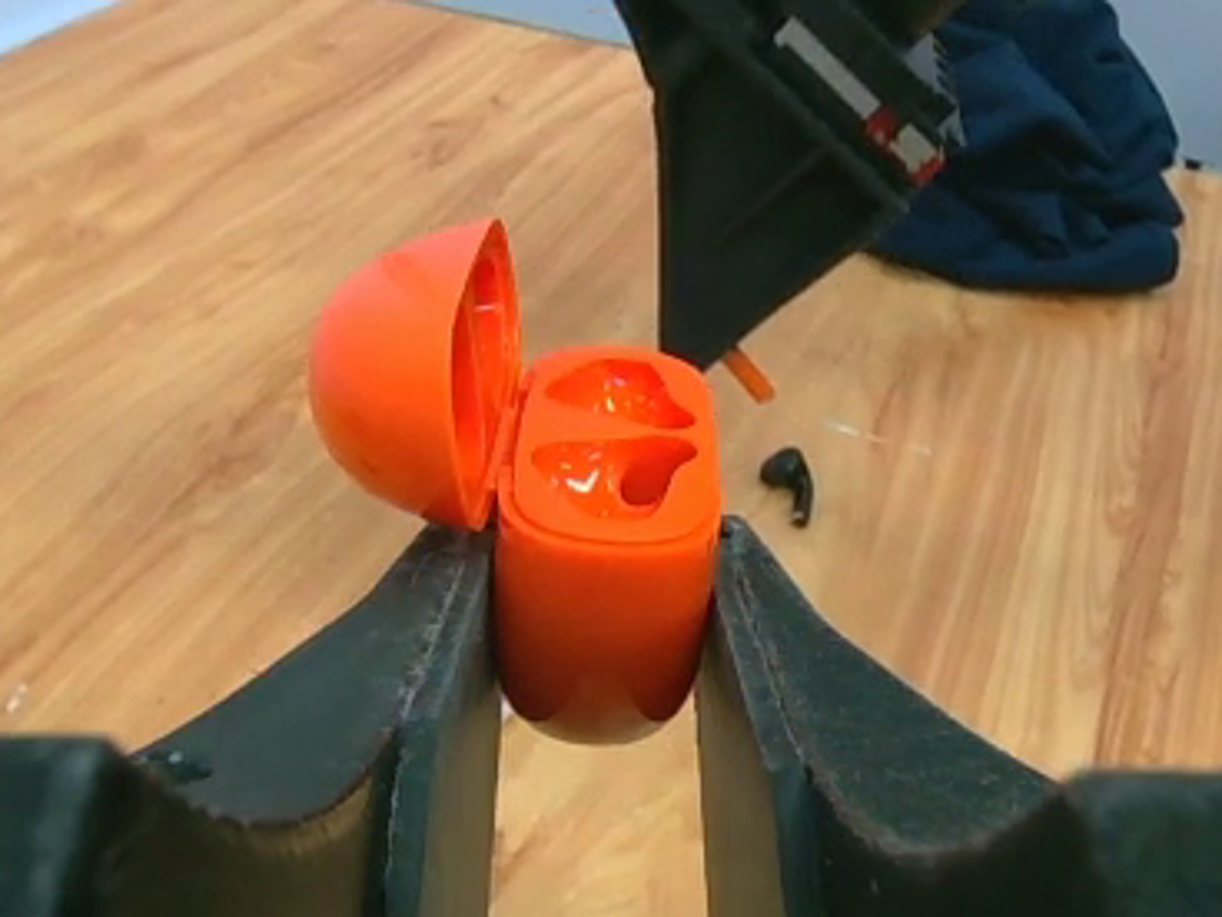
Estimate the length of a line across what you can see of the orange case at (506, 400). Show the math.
Physical size ≈ 4.7 cm
Endpoints: (398, 250), (695, 662)
Apparent size = √((695 - 398)² + (662 - 250)²) = 508 px
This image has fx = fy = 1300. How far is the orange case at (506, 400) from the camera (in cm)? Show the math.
Distance from the camera = focal length × physical size / apparent size = 1300 × 4.7 / 508 = 12.0 cm
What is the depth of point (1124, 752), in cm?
36.5
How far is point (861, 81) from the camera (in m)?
0.290
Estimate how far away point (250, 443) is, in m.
0.464
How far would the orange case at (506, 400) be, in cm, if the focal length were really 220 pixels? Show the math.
Distance from the camera = focal length × physical size / apparent size = 220 × 4.7 / 508 = 2.0 cm
